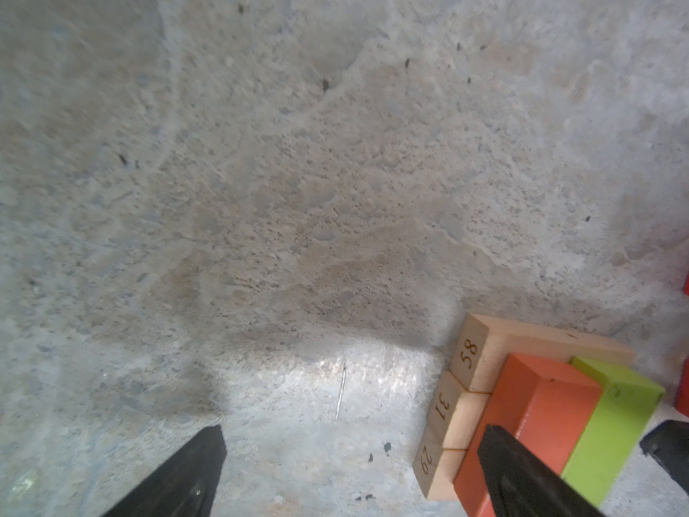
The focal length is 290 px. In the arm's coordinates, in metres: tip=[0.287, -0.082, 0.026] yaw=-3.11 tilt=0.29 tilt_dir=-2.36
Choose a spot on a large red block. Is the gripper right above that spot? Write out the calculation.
Large red block: pixel (543, 399)
Where the gripper would land: (341, 398)
Offset right in the picture ~ 0.062 m
Offset up in the picture ~ 0.011 m
Picture right, in the arm's axes = (cos(yaw), sin(yaw)) = (cos(-3.11), sin(-3.11)) = (-1.000, -0.032)
Picture up, in the arm's axes = (-sin(yaw), cos(yaw)) = (0.032, -1.000)
Move = offset right * picture right + offset up * picture up = 0.062 * (-1.000, -0.032) + 0.011 * (0.032, -1.000) = (-0.062, -0.013) m
New position = tip + move = (0.287, -0.082) + (-0.062, -0.013) = (0.225, -0.095) m
Length of the move = sqrt((-0.062)**2 + (-0.013)**2) = 0.063 m
Lined up (within 0.02 m)? 0.063 >= 0.02, so no
